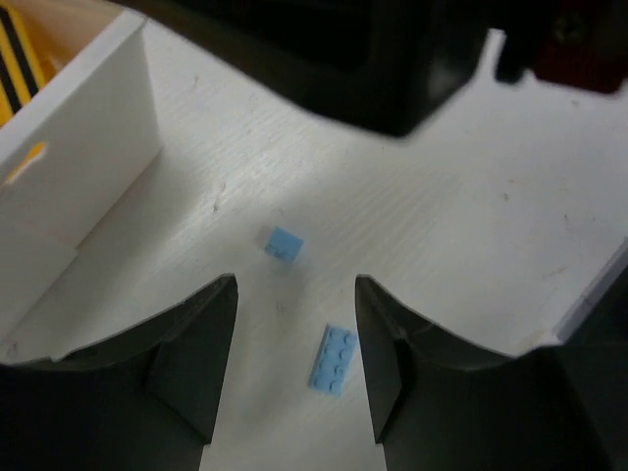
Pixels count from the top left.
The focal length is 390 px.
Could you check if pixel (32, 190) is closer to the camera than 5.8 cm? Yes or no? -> No
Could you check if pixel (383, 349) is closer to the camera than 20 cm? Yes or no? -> Yes
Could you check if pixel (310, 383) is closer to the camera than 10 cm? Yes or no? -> No
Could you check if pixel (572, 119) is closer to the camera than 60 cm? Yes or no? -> Yes
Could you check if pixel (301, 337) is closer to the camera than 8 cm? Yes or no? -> No
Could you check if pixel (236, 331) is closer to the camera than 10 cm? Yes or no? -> No
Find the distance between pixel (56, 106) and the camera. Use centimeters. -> 10.0 cm
